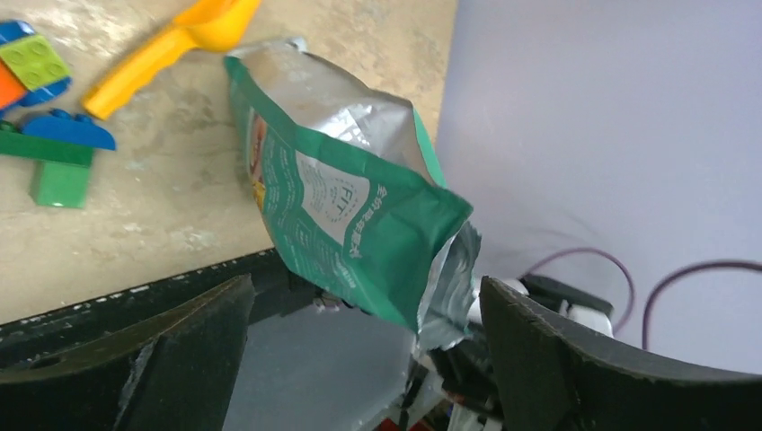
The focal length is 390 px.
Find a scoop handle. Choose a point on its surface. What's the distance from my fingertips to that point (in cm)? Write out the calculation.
Where the fingertips would meet: pixel (366, 282), depth ≈ 14.8 cm
Scoop handle: pixel (170, 44), depth ≈ 35.8 cm
Ahead = object depth − fingertip depth = 35.8 − 14.8 = 21.0 cm
Right of the fingertips ≈ -19.5 cm
Down from the fingertips ≈ -18.8 cm
Total distance = √(ahead² + right² + down²) = √(21.0² + (-19.5)² + (-18.8)²) = 34.3 cm
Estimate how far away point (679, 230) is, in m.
0.583
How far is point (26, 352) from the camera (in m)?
0.375
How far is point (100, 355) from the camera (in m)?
0.075
